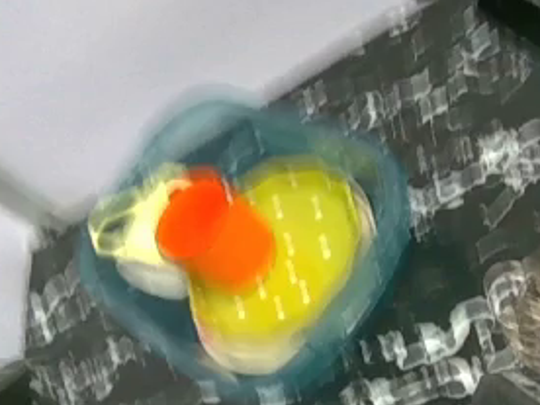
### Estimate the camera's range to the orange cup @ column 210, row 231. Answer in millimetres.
About 682 mm.

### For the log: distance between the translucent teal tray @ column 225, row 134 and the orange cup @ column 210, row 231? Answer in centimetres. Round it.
About 26 cm.

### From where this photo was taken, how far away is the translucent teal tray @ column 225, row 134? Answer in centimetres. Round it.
About 91 cm.

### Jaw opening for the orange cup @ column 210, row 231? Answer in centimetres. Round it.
About 11 cm.

